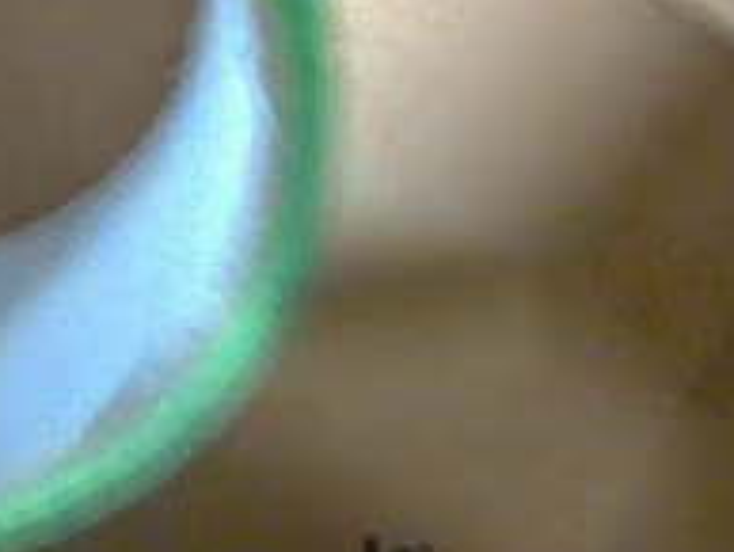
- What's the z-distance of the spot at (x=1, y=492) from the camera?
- 12.6 centimetres
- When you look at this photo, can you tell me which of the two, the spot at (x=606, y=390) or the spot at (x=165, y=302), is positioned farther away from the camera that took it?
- the spot at (x=606, y=390)
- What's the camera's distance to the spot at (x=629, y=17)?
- 14.9 centimetres
